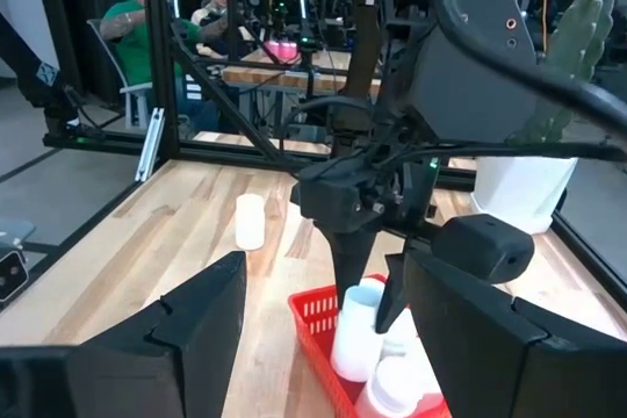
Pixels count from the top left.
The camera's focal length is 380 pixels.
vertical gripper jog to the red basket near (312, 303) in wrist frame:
17 centimetres down.
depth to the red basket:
39 centimetres.
